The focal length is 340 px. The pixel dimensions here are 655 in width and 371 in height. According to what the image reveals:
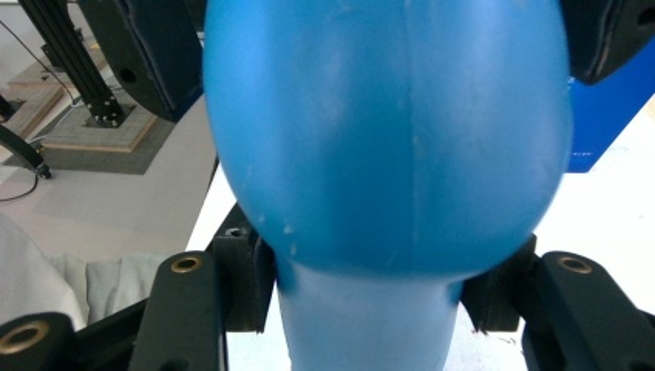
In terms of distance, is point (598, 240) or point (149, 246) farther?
point (149, 246)

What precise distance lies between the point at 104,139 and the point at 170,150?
293 mm

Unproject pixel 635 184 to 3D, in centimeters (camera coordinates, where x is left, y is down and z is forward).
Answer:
(-30.4, 0.0, 32.8)

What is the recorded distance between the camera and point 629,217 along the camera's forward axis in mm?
302

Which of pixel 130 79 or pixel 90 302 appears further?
pixel 90 302

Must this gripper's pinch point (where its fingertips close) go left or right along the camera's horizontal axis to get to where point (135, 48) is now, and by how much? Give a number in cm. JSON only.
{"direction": "left", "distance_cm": 4.4}

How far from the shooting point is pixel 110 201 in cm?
119.3

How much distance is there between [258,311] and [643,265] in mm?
336

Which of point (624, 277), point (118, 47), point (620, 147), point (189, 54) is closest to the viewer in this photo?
point (118, 47)

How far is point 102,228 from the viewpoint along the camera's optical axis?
112.1 centimetres

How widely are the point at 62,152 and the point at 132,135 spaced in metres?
0.291

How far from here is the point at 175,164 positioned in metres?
1.309

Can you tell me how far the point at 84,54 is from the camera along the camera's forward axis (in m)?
1.289

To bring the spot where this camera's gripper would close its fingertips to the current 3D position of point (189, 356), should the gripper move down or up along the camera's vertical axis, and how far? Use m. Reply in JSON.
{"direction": "down", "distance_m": 0.016}

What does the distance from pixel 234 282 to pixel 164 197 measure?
125.7cm

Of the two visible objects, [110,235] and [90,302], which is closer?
[90,302]

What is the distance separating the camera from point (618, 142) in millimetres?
370

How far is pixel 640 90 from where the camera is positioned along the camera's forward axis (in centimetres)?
26.7

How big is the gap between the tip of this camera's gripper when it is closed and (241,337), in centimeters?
18.1

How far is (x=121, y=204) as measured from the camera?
1.184 meters

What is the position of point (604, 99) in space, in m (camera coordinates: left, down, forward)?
(-0.231, -0.071, 0.276)

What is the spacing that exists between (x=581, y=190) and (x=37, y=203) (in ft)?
5.144

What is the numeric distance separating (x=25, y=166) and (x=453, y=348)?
5.313 ft

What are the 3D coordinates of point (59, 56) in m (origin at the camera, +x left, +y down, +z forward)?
(1.001, -0.481, 1.246)

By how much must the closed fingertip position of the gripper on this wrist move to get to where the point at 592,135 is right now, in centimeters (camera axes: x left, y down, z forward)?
(-23.3, -5.2, 19.1)

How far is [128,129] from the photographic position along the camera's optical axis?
4.680 ft

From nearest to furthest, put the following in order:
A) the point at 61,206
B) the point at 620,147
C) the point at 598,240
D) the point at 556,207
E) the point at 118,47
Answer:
the point at 118,47 → the point at 598,240 → the point at 556,207 → the point at 620,147 → the point at 61,206
